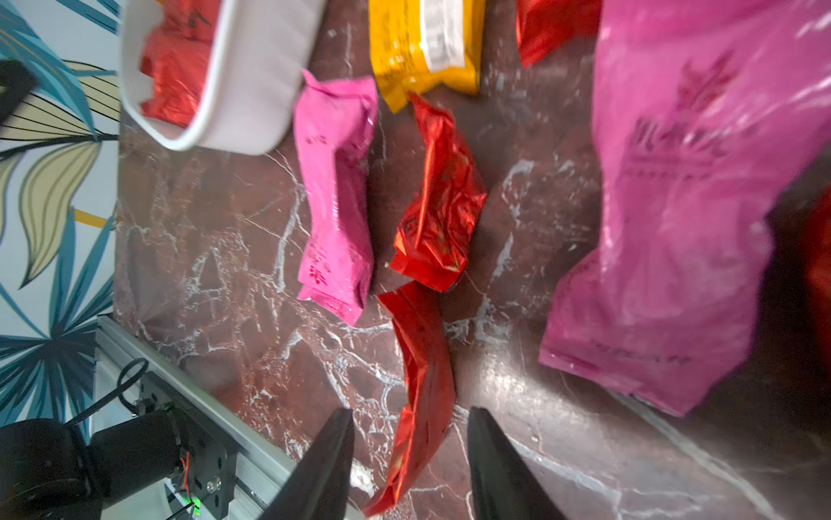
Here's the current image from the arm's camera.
(1) Determine whether the small red tea bag at pixel <439, 219> is positioned to the right of the gripper in the frame.
Solution: yes
(2) In the approach direction, what's the distance between the fingertips and the small red tea bag at pixel <439, 219>? Roughly is fine.
Solution: 3 inches
(3) In the wrist-mounted camera's picture, how far above or below the tool's aim does the white storage box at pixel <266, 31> appear? Roughly is fine.
Solution: up: 5 inches
(4) left shift needed to align gripper with the white storage box?
Solution: yes
